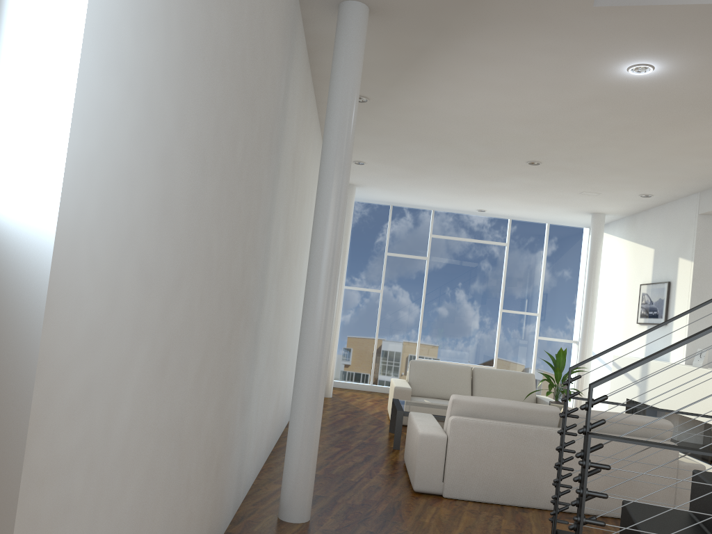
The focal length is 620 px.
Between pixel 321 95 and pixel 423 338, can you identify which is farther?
pixel 423 338

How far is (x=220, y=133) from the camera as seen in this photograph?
170 centimetres

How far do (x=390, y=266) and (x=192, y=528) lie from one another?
6204 mm

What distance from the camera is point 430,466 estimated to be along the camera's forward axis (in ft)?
11.3

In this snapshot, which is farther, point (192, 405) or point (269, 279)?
point (269, 279)

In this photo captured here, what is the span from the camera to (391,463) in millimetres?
4092

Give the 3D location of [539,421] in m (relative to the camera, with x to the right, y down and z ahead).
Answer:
(1.05, 0.79, 3.51)

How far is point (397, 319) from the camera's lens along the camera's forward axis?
26.1 ft

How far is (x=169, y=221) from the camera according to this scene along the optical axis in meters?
1.34

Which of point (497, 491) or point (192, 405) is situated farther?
point (497, 491)

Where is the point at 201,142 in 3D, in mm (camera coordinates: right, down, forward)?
(-382, -350, 1529)

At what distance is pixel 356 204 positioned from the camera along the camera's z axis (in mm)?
8012

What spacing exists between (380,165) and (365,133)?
3.36 feet

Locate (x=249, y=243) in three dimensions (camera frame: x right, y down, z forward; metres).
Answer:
(-0.41, -0.15, 2.35)

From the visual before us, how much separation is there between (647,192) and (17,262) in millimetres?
5976

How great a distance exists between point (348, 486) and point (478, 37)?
8.13 feet

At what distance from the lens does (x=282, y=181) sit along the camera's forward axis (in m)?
3.09

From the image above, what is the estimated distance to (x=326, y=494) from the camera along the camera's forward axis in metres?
3.23

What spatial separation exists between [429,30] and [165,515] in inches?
99.7

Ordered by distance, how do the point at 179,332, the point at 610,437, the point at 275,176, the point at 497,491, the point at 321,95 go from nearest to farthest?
1. the point at 179,332
2. the point at 610,437
3. the point at 275,176
4. the point at 497,491
5. the point at 321,95

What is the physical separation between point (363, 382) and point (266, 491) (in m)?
4.77

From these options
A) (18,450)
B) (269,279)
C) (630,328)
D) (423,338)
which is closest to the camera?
(18,450)

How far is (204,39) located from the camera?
145cm
